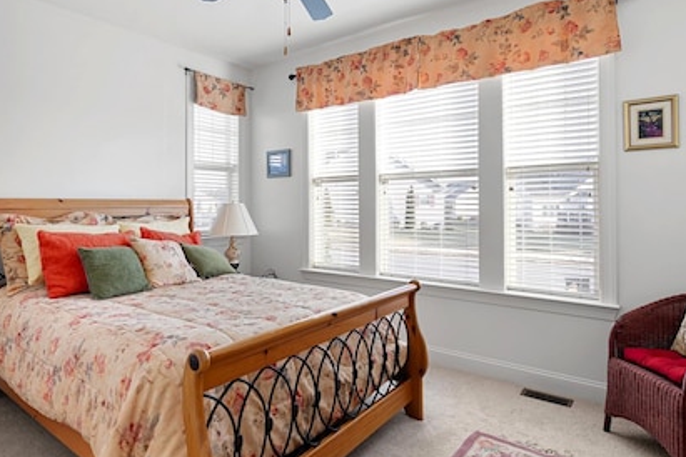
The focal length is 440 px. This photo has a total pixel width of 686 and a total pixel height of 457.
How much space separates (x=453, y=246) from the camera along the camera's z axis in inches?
140

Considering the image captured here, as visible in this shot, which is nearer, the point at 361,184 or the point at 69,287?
the point at 69,287

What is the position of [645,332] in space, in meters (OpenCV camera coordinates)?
(1.62, 0.55, 2.55)

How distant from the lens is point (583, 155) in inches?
117

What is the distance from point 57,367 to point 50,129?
2.01m

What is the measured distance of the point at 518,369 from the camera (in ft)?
10.7

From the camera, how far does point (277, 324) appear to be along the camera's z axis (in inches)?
78.9

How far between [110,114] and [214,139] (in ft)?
3.61

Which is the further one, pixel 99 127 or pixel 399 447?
pixel 99 127

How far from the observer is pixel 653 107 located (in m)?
2.72

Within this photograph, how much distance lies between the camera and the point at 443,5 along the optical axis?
332 centimetres

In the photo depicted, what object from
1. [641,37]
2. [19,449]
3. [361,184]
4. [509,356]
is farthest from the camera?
[361,184]

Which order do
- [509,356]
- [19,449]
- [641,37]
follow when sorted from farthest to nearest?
[509,356], [641,37], [19,449]

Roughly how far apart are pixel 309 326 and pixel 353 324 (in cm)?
41

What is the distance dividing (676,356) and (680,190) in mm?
958

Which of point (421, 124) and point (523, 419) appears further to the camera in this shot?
point (421, 124)

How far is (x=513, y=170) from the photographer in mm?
3238

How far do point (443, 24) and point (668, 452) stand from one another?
2.97m

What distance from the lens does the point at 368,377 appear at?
232cm

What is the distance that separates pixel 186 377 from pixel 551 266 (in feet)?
8.62

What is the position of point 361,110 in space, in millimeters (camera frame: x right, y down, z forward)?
(148, -1071, 3917)

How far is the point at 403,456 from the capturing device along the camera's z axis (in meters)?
2.32

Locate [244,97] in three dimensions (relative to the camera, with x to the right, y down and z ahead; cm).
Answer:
(-107, -141, 455)
